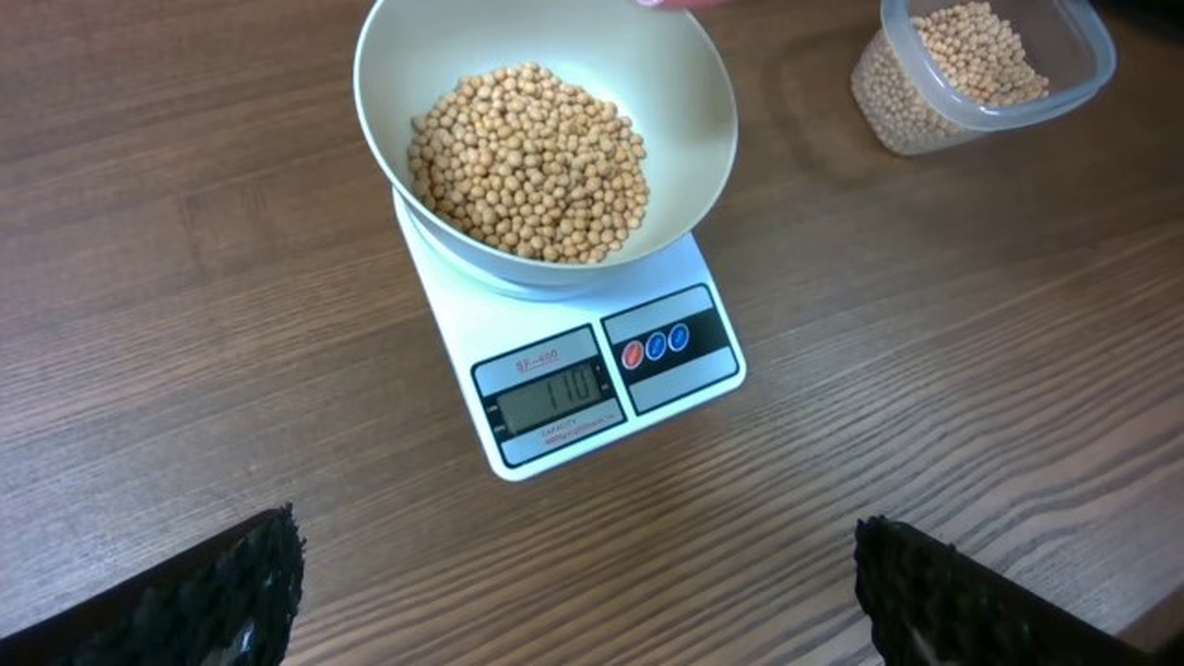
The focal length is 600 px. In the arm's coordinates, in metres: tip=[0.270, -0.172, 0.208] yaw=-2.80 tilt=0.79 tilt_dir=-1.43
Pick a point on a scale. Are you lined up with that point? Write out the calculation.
Scale: pixel (589, 359)
Spot straight below the gripper: (505, 531)
Error right in the image ≈ 0.038 m
Error up in the image ≈ 0.087 m
Image right, in the arm's axes = (cos(yaw), sin(yaw)) = (cos(-2.80), sin(-2.80)) = (-0.942, -0.335)
Image up, in the arm's axes = (-sin(yaw), cos(yaw)) = (0.335, -0.942)
Move = error right × image right + error up × image up = 0.038 × (-0.942, -0.335) + 0.087 × (0.335, -0.942) = (-0.007, -0.095) m
Target = tip + move = (0.270, -0.172) + (-0.007, -0.095) = (0.263, -0.267) m
Distance to move = √((-0.007)² + (-0.095)²) = 0.095 m
Lined up (within 0.02 m)? 0.095 ≥ 0.02, so no
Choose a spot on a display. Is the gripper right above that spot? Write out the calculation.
Display: pixel (541, 400)
Spot straight below the gripper: (505, 531)
Error right in the image ≈ 0.014 m
Error up in the image ≈ 0.064 m
Image right, in the arm's axes = (cos(yaw), sin(yaw)) = (cos(-2.80), sin(-2.80)) = (-0.942, -0.335)
Image up, in the arm's axes = (-sin(yaw), cos(yaw)) = (0.335, -0.942)
Move = error right × image right + error up × image up = 0.014 × (-0.942, -0.335) + 0.064 × (0.335, -0.942) = (0.008, -0.065) m
Target = tip + move = (0.270, -0.172) + (0.008, -0.065) = (0.278, -0.237) m
Distance to move = √(0.008² + (-0.065)²) = 0.065 m
Lined up (within 0.02 m)? 0.065 ≥ 0.02, so no
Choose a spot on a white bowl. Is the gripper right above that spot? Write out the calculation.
White bowl: pixel (635, 52)
Spot straight below the gripper: (505, 531)
Error right in the image ≈ 0.051 m
Error up in the image ≈ 0.240 m
Image right, in the arm's axes = (cos(yaw), sin(yaw)) = (cos(-2.80), sin(-2.80)) = (-0.942, -0.335)
Image up, in the arm's axes = (-sin(yaw), cos(yaw)) = (0.335, -0.942)
Move = error right × image right + error up × image up = 0.051 × (-0.942, -0.335) + 0.240 × (0.335, -0.942) = (0.032, -0.243) m
Target = tip + move = (0.270, -0.172) + (0.032, -0.243) = (0.302, -0.415) m
Distance to move = √(0.032² + (-0.243)²) = 0.245 m
Lined up (within 0.02 m)? 0.245 ≥ 0.02, so no
